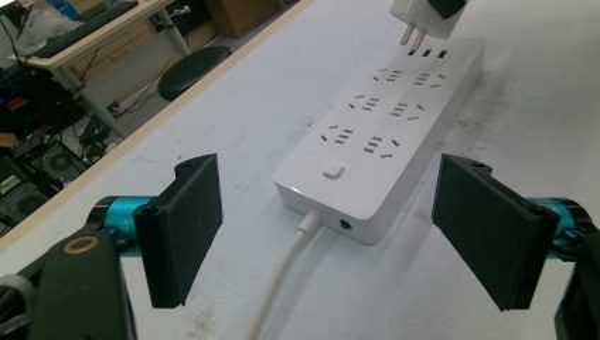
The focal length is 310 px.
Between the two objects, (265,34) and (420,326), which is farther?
(265,34)

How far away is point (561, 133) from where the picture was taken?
0.216 m

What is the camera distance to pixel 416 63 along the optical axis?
0.904ft

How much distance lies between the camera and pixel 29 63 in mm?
1134

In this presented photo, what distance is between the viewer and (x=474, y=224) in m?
0.087

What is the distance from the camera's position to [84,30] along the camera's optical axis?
118.0 cm

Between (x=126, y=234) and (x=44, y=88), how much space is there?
8.662 ft

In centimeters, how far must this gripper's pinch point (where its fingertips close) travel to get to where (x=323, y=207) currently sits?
9.0

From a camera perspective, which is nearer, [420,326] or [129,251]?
[129,251]

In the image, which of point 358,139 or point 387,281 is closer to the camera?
point 387,281

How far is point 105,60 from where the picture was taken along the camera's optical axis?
5.887 ft

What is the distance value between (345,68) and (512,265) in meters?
0.325

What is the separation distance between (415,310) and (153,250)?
14.9 cm

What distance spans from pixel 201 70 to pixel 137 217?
3.755ft

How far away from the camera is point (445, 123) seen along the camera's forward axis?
237 millimetres

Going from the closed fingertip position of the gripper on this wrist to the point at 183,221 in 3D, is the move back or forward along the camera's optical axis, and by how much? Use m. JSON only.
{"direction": "back", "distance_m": 0.036}

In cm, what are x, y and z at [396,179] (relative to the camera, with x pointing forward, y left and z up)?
(19.6, -6.2, -0.6)

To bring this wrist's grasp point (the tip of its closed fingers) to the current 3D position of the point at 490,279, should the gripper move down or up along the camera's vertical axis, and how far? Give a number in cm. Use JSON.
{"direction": "down", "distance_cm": 2.1}

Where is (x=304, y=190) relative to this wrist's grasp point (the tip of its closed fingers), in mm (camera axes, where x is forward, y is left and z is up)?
(97, 6, -6)

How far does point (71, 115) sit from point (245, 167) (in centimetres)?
250.6

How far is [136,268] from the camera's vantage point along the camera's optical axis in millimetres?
249

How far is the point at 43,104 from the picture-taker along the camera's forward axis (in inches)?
80.56

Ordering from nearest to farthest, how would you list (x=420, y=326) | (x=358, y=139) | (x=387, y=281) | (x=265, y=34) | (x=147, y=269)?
(x=147, y=269), (x=420, y=326), (x=387, y=281), (x=358, y=139), (x=265, y=34)

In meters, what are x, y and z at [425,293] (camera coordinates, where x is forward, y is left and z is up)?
(0.172, -0.070, -0.070)

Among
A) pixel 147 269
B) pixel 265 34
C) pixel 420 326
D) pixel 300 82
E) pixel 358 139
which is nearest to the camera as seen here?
pixel 147 269

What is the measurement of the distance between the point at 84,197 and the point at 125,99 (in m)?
2.182

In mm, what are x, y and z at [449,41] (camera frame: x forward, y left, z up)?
(283, -138, 119)
